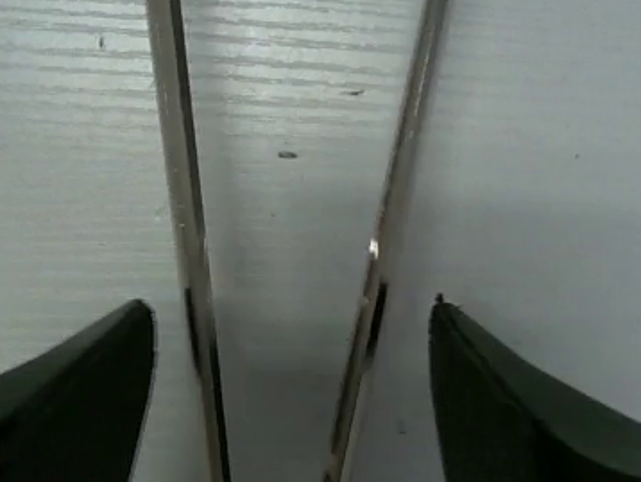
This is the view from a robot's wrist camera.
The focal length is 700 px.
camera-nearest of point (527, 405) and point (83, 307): point (527, 405)
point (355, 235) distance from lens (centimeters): 17.1
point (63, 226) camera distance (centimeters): 17.0
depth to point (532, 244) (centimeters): 17.1
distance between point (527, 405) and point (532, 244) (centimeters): 8.7
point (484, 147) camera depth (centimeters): 16.9
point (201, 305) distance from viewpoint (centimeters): 17.3
